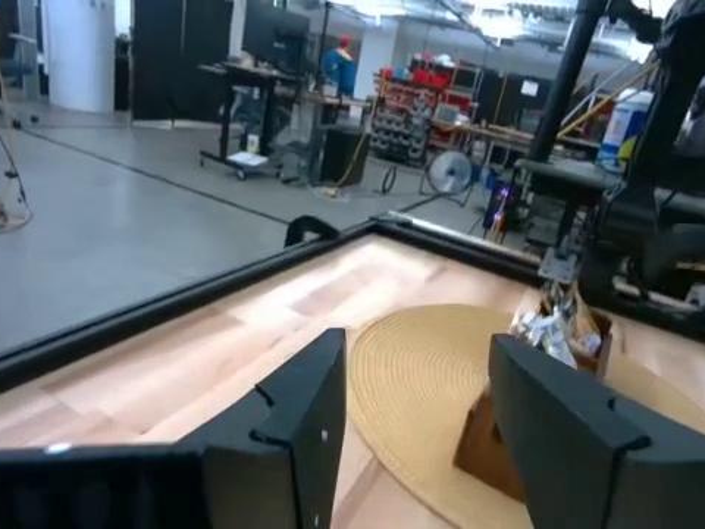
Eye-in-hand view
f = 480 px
Q1. What is the depth value of the point at (293, 375)? (Unit: meters) Tell me briefly.
A1. Estimated at 0.080 m.

Q2. Given the point at (8, 463) and the point at (364, 182), return the one farther from the camera. Answer in a sentence.
A2. The point at (364, 182), it's more distant.

Q3. From where the camera stands, is the point at (270, 353) or the point at (174, 257) closer? Tell me briefly.
A3. the point at (270, 353)

Q4. Which is the more faraway one, the point at (288, 90) or the point at (341, 401)? Tell me briefly.
A4. Looks like the point at (288, 90).

